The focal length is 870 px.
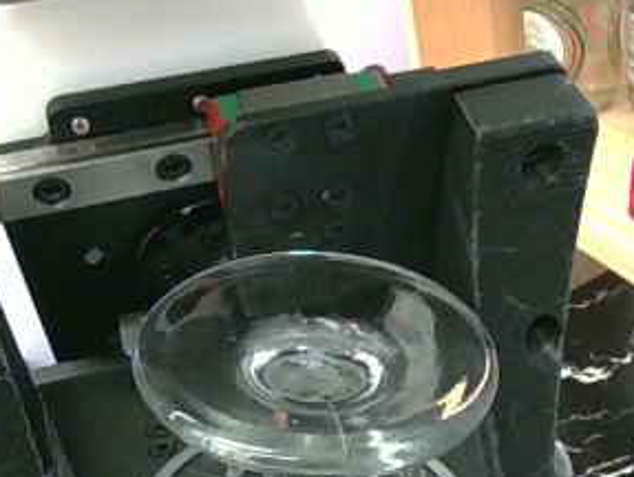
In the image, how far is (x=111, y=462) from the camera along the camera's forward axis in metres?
0.18

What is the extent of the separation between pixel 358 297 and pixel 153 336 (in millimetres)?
36

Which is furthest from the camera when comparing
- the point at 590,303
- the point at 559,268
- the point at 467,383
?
the point at 590,303

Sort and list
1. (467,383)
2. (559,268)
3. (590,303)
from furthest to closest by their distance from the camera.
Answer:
(590,303) > (559,268) > (467,383)

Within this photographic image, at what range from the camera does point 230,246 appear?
0.15 m

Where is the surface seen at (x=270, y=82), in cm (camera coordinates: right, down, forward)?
(-0.8, -2.6, 14.8)

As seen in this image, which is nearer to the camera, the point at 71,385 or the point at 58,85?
the point at 58,85

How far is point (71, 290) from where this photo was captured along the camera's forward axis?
0.16 metres

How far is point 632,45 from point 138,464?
490mm

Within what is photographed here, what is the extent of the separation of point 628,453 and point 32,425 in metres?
0.59

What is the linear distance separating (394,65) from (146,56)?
723 mm

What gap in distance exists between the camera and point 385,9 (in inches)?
32.18

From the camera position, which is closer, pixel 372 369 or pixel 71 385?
pixel 372 369

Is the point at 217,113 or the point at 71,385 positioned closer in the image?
the point at 217,113

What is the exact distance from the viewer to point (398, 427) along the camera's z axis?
121mm

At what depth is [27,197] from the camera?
0.466 feet

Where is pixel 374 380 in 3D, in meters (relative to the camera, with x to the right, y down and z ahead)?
(0.009, 0.022, 0.134)

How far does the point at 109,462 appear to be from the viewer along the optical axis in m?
0.18

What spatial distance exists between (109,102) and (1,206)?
0.02 meters

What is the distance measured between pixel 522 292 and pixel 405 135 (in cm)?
3.4

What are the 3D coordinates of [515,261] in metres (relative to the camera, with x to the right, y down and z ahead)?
(0.034, 0.004, 0.147)

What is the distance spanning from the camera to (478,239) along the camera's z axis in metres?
0.14

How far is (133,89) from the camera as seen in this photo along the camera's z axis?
14.4cm
